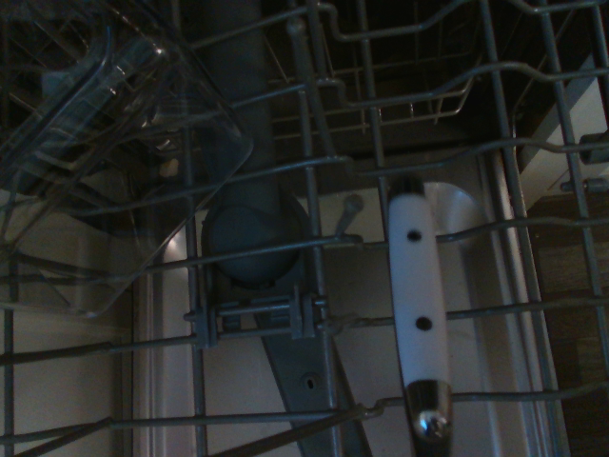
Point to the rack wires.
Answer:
(533, 308)

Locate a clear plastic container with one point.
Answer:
(87, 143)

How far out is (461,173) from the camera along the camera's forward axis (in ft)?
2.041

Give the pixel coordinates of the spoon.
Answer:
(416, 276)

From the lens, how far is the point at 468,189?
61.7cm
